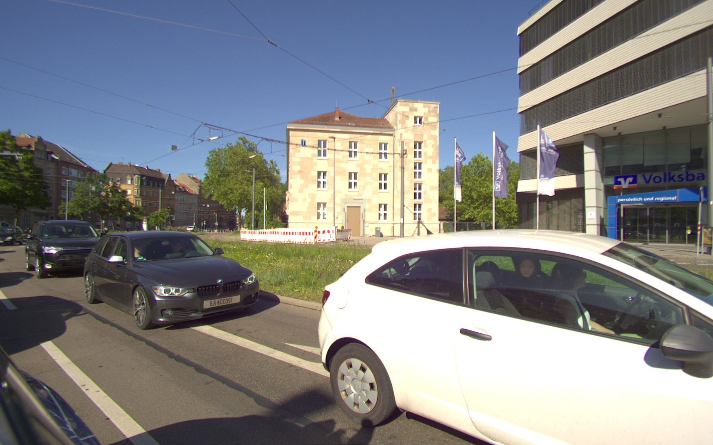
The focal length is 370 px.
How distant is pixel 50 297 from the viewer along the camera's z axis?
8.00 meters

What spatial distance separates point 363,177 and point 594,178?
22639mm

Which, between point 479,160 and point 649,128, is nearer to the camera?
point 649,128

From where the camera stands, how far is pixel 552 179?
69.5 ft

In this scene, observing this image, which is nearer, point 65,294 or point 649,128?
point 65,294

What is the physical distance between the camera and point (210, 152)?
67041 mm

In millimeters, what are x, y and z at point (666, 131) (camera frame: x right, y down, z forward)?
(22878, -6332, 26882)

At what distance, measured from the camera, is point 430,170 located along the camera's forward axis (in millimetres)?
42810

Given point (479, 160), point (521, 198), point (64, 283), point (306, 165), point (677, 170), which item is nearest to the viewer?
point (64, 283)

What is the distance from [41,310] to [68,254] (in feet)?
15.3

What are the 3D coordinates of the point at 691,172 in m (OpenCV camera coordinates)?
(23.78, -3.31, 25.90)

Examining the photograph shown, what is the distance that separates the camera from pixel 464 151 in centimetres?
2430

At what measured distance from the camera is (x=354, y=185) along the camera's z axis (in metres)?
44.7

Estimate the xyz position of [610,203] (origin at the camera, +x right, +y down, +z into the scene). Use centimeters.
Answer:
(1894, -129, 2703)

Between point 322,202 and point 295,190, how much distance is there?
130 inches

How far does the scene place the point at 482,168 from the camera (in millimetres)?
66307

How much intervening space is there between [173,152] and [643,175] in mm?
32502

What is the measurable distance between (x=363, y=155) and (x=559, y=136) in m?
20.2

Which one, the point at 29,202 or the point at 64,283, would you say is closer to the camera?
the point at 64,283

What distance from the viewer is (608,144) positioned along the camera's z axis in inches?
1157

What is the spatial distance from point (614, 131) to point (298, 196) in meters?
29.4

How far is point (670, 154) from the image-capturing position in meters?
26.9

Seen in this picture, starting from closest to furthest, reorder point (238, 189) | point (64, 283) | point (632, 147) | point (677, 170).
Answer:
1. point (64, 283)
2. point (677, 170)
3. point (632, 147)
4. point (238, 189)
